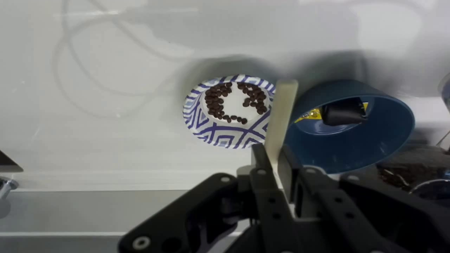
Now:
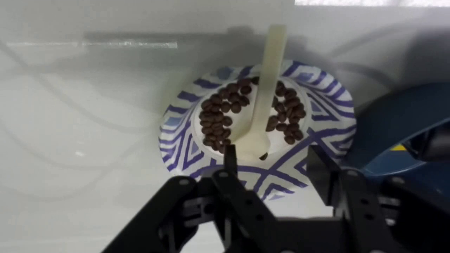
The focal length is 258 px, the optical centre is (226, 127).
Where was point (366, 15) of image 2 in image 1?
[289, 47]
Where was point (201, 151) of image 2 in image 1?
[207, 118]
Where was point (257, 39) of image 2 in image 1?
[232, 60]
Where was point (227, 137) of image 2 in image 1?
[222, 110]
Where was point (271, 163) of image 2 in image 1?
[249, 126]
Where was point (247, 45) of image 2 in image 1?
[227, 63]
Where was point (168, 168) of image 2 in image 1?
[188, 127]
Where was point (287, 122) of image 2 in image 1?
[256, 101]
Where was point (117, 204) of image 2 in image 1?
[160, 149]
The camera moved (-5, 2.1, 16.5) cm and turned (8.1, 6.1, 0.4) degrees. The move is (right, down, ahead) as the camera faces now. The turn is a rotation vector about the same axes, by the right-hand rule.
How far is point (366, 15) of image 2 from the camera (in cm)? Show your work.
In image 1: (289, 47)
Lens distortion: small
With the camera's turn undone = (289, 47) rotated by (-8.1, -6.1, -0.4) degrees = (259, 86)
Parallax in x = 259 - 366 = -107 px
Pixels from centre = 259 - 226 = 33 px
Depth = (focal length × move right - pixels from centre × move ahead) / parallax = (258 × (-5) - 33 × 16.5) / (-107) = (-1290 - 544.5) / (-107) = -1834.5 / (-107) = 17.1 cm
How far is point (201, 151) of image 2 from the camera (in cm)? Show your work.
In image 1: (207, 118)
Lens distortion: small
With the camera's turn undone = (207, 118) rotated by (-8.1, -6.1, -0.4) degrees = (179, 155)
Parallax in x = 179 - 201 = -22 px
Pixels from centre = 179 - 226 = -47 px
Depth = (focal length × move right - pixels from centre × move ahead) / parallax = (258 × (-5) - (-47) × 16.5) / (-22) = (-1290 - (-775.5)) / (-22) = -514.5 / (-22) = 23.4 cm
